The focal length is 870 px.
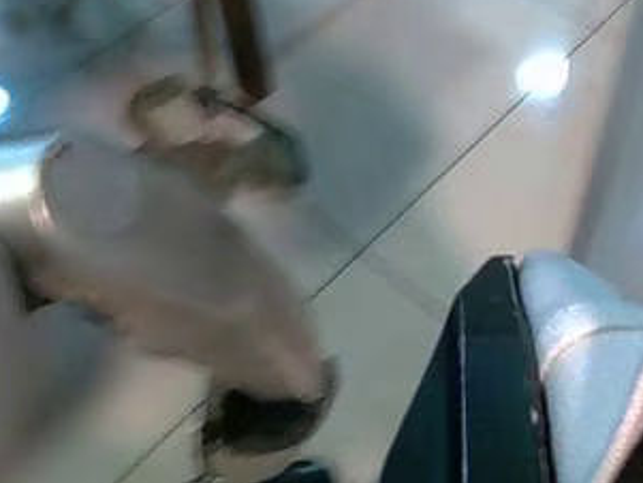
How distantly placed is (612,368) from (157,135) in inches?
48.27

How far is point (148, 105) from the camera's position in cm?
128.0

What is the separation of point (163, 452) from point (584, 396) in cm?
94.2

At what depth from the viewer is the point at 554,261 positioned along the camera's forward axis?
0.294ft

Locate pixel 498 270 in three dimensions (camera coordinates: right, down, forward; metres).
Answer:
(0.019, 0.003, 0.090)

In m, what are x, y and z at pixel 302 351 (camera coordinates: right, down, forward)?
(-0.012, 0.074, 0.606)

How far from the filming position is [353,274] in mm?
1095

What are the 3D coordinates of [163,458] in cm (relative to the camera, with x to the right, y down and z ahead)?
(-16.4, 22.7, 97.0)

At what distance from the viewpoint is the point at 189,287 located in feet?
1.60

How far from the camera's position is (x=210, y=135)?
124.6 cm

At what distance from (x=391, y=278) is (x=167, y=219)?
24.86 inches

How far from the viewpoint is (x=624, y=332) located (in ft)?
0.25

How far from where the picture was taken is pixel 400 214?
3.722ft

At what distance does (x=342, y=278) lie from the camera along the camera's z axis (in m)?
1.09

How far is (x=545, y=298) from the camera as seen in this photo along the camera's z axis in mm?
83
